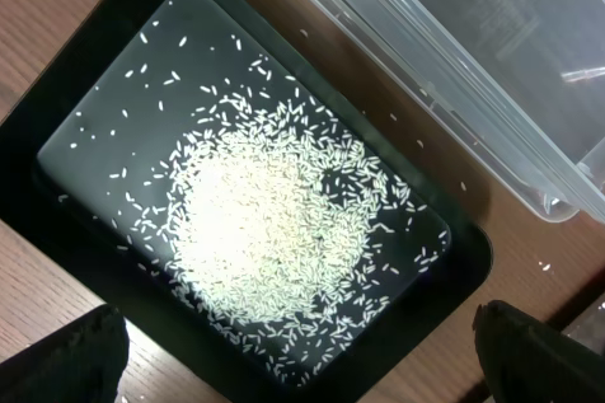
Estimate the distance from the fingertips to the black tray at (x=8, y=177). (in meters)

0.243 metres in a straight line.

